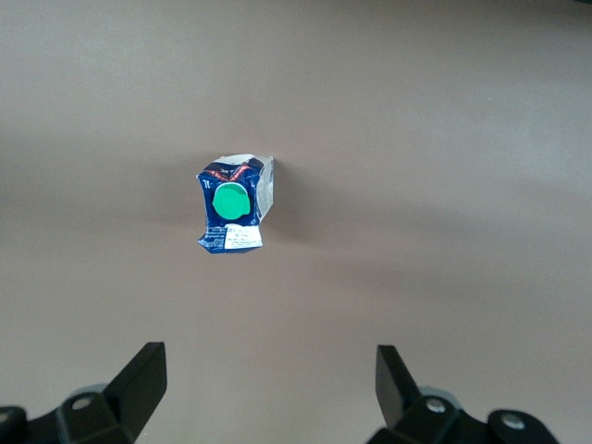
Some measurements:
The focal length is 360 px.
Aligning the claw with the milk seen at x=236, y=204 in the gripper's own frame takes 44 mm left and 57 mm up.
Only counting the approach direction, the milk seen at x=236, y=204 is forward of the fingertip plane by 173 mm.
